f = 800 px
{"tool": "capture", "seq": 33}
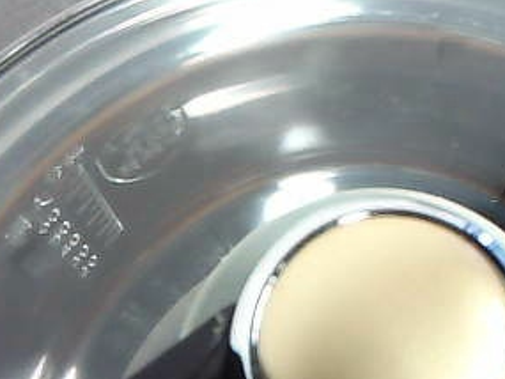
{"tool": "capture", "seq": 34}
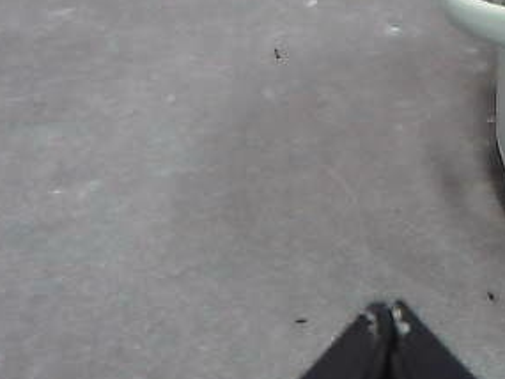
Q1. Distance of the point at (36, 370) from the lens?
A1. 31.0 cm

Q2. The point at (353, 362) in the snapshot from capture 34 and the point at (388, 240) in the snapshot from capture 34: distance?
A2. 23.2 cm

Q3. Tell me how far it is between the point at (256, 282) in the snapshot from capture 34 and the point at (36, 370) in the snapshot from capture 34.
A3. 8.5 cm

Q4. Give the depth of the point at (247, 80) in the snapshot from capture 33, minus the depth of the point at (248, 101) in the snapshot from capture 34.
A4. -24.5 cm

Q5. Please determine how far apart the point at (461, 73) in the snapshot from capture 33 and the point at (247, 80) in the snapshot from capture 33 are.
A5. 5.8 cm

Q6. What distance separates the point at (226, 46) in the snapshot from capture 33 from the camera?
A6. 21.3 cm

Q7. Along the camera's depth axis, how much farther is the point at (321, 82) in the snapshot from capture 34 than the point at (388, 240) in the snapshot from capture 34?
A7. 13.2 cm

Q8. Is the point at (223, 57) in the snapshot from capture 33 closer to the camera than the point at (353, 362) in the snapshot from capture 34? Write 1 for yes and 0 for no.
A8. 0

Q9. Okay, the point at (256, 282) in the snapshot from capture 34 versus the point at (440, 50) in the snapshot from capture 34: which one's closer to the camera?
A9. the point at (256, 282) in the snapshot from capture 34

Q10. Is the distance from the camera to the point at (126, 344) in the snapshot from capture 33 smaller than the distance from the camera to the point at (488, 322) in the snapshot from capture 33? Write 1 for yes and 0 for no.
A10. 0

